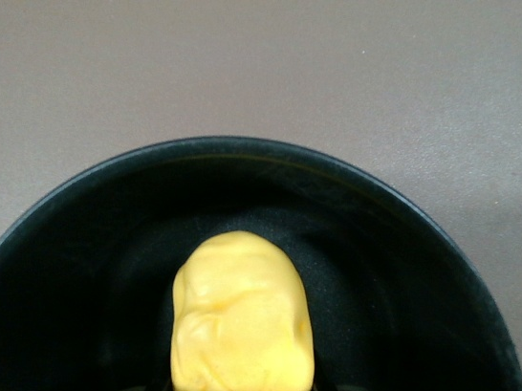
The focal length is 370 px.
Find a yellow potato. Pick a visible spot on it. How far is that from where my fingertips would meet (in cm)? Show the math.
Where the fingertips would meet: at (244, 365), depth ~ 16.4 cm
Yellow potato: at (240, 348), depth ~ 11.5 cm
Forward = object depth - fingertip depth = 11.5 - 16.4 = -4.9 cm
Right of the fingertips ~ 0.2 cm
Down from the fingertips ~ -2.3 cm
Distance = sqrt(forward**2 + right**2 + down**2) = sqrt((-4.9)**2 + 0.2**2 + (-2.3)**2) = 5.4 cm
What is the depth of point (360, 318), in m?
0.182
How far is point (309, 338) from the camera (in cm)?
12.5
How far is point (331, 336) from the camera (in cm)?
18.2
